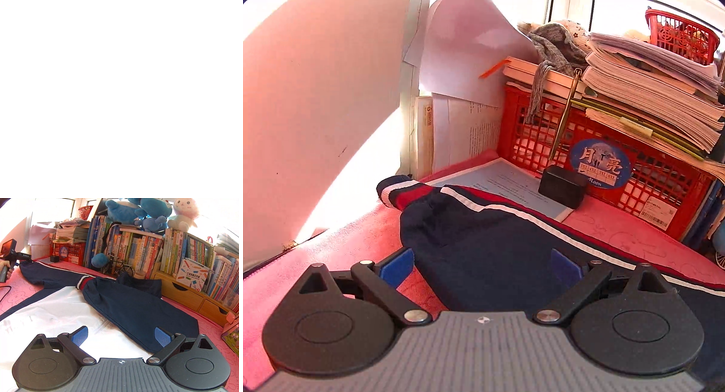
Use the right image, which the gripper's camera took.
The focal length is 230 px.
<question>Is the small black box at (562, 186) small enough across to fit a 3.9 cm opening?</question>
<answer>no</answer>
<question>Tell me the distance from the viewpoint to the small black box at (562, 186). Reply in plain English.</question>
<answer>Estimated at 30.3 cm.</answer>
